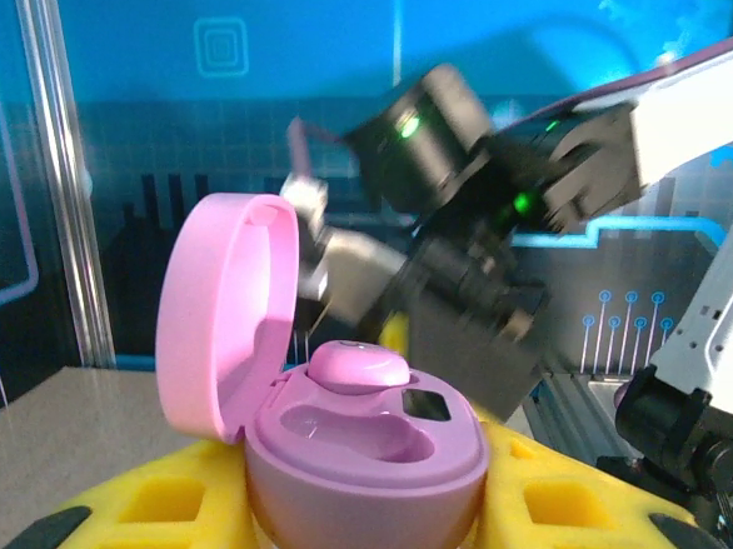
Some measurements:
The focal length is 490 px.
Q: Is it the spot at (244,342) or the spot at (169,387) that's closer to the camera?
A: the spot at (169,387)
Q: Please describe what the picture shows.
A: Yellow gripper fingers hold an open pink earbud case with one earbud inside and one empty slot, while black and white robotic equipment appears in the background.
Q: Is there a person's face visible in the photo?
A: No, there is not.
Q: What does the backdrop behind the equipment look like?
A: A blue panel with circuit-like graphics.
